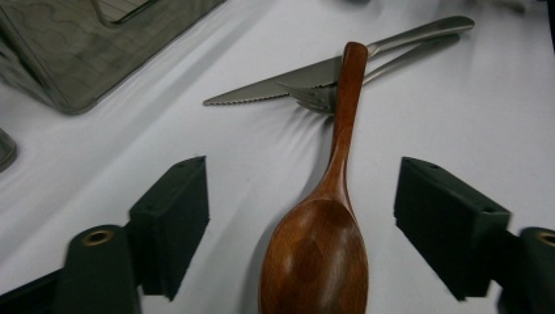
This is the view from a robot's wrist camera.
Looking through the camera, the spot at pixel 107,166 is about 13 cm away.
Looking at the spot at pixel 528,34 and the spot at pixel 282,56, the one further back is the spot at pixel 528,34.
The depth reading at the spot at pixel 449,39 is 23 cm.
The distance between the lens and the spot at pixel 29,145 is 13 cm.
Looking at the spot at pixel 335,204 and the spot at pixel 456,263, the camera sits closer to the spot at pixel 456,263.
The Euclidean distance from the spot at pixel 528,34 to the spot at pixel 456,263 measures 30 cm.
